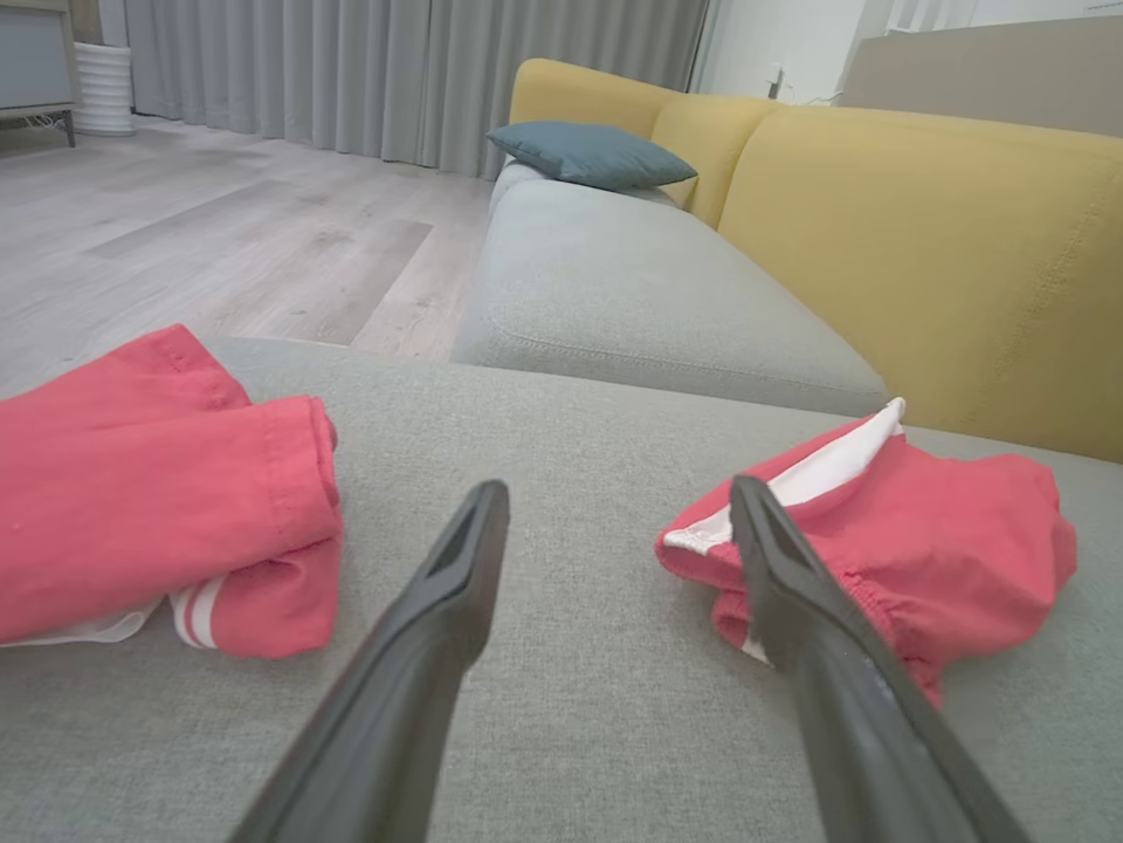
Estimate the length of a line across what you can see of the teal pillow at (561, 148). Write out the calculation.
Actual size ~ 64.8 cm
Endpoints: (488, 135), (696, 173)
Size in pixels = sqrt((696 - 488)**2 + (173 - 135)**2) = 211 px
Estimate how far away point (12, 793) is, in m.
0.156
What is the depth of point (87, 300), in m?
1.158
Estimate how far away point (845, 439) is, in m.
0.376
